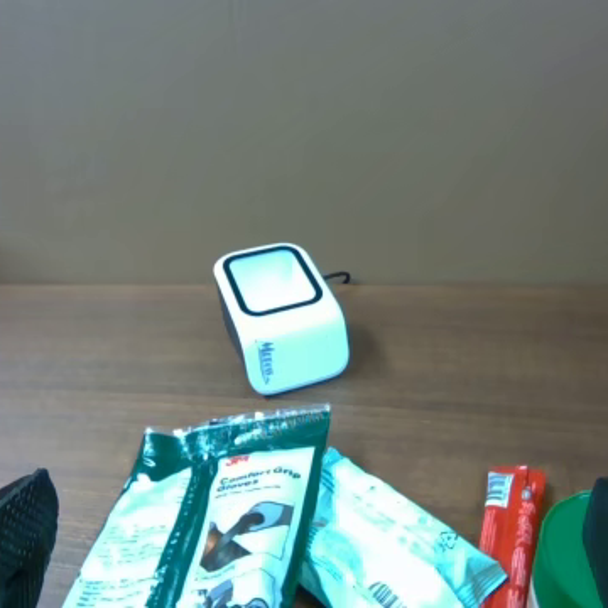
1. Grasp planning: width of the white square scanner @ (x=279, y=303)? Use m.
0.091
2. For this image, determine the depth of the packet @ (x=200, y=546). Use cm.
28.5
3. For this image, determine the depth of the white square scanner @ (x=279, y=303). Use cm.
45.5
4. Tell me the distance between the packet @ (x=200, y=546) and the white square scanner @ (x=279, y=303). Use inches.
8.4
